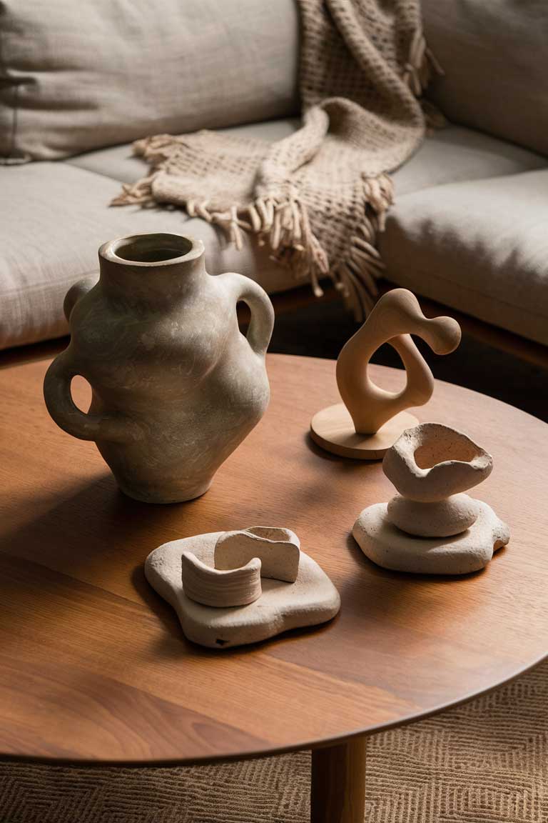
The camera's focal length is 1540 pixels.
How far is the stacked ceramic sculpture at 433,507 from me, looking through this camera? About 1677 mm.
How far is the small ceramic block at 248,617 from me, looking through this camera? About 1553 mm.
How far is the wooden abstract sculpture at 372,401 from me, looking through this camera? About 1921 mm.
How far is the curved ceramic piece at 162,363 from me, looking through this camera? About 1662 mm.
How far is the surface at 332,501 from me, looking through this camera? About 1805 mm.
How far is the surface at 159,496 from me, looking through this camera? About 1784 mm.
